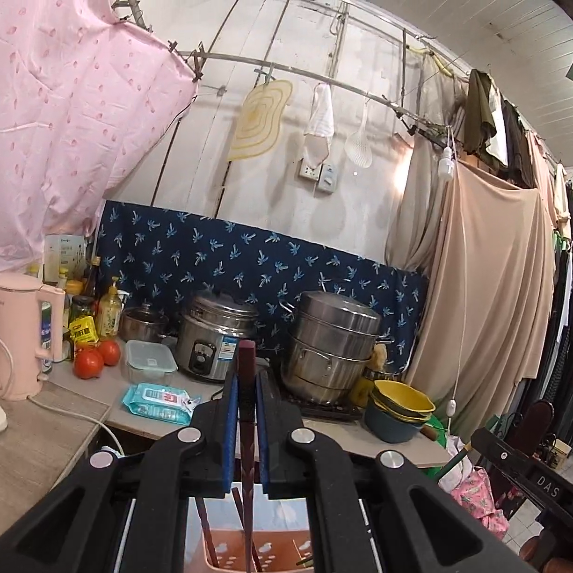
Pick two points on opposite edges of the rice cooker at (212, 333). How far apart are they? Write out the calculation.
Actual span ≈ 27.4 cm
Endpoints: (192, 375), (231, 296)
Apparent span = sqrt((231 - 192)^2 + (375 - 296)^2) = 88 px
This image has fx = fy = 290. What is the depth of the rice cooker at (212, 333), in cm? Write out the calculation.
Depth = focal length * actual span / apparent span = 290 * 27.4 / 88 = 90.3 cm
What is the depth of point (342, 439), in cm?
73.0
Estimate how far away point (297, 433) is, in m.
0.077
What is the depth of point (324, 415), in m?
0.812
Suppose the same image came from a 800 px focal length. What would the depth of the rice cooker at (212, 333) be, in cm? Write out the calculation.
Depth = focal length * actual span / apparent span = 800 * 27.4 / 88 = 249.1 cm
